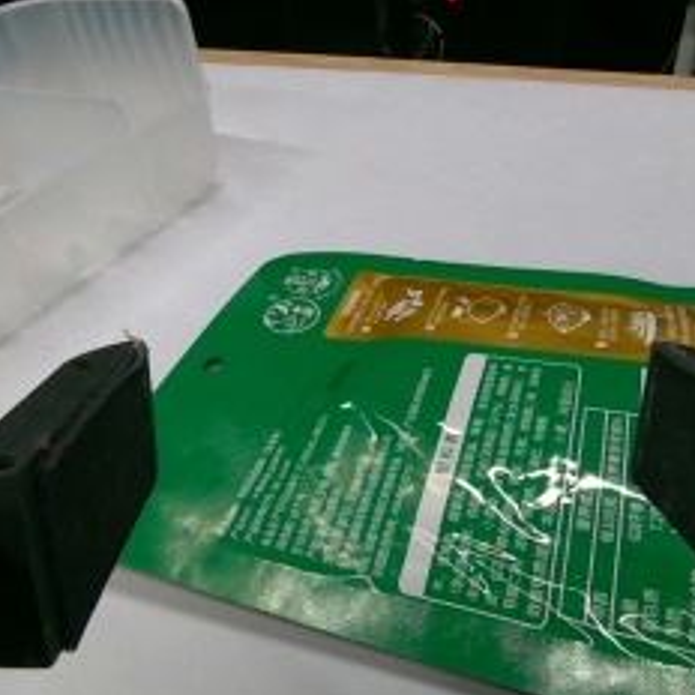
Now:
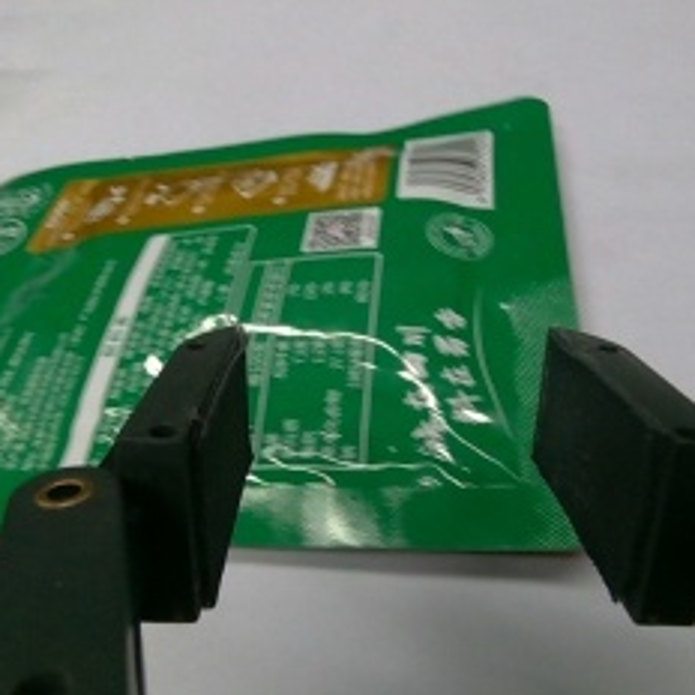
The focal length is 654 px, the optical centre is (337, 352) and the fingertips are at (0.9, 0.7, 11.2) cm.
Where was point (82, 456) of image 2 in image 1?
[424, 574]
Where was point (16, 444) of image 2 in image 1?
[347, 543]
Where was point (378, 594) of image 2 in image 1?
out of view
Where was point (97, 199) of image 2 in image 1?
[392, 297]
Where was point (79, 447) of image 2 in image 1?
[420, 564]
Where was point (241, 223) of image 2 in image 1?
[563, 359]
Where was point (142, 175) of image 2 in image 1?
[435, 281]
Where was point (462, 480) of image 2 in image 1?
out of view
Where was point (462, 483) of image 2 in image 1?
out of view
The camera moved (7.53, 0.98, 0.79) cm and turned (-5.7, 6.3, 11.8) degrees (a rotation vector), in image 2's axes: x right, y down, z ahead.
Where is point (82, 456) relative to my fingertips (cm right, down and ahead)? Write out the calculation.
Match in image 1: (424, 574)
Lens distortion: small
Corrected for the turn = (424, 574) rotated by (5.7, -6.3, -11.8) degrees = (386, 488)
Disparity in x = 386 − 82 = 304 px
Pixels from centre = 386 − 337 = 49 px
Depth = (focal length × move right − pixels from centre × move ahead) / disparity = (654 × 7.53 − 49 × 0.79) / 304 = (4924.62 − 38.71) / 304 = 4885.91 / 304 = 16.1 cm
Right of the camera = (x − centre x) × depth / focal length = (82 − 337) × 16.1 / 654 = -6.3 cm
Down from the camera = (y − centre y) × depth / focal length = (456 − 352) × 16.1 / 654 = 2.6 cm
From the fingertips = (right, down, depth) − fingertips = (-6.3, 2.6, 16.1) − (0.9, 0.7, 11.2) = (-7.2, 1.9, 4.9) cm
If I closed now, would that point be between the fingertips? no
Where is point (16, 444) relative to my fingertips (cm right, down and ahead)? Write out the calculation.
Match in image 1: (347, 543)
Lens distortion: small
Corrected for the turn = (347, 543) rotated by (5.7, -6.3, -11.8) degrees = (307, 476)
Disparity in x = 307 − 16 = 291 px
Pixels from centre = 307 − 337 = -30 px
Depth = (focal length × move right − pixels from centre × move ahead) / disparity = (654 × 7.53 − (-30) × 0.79) / 291 = (4924.62 − (-23.7)) / 291 = 4948.32 / 291 = 17.0 cm
Right of the camera = (x − centre x) × depth / focal length = (16 − 337) × 17.0 / 654 = -8.3 cm
Down from the camera = (y − centre y) × depth / focal length = (444 − 352) × 17.0 / 654 = 2.4 cm
From the fingertips = (right, down, depth) − fingertips = (-8.3, 2.4, 17.0) − (0.9, 0.7, 11.2) = (-9.2, 1.7, 5.8) cm
If I closed now, would that point be between the fingertips? no
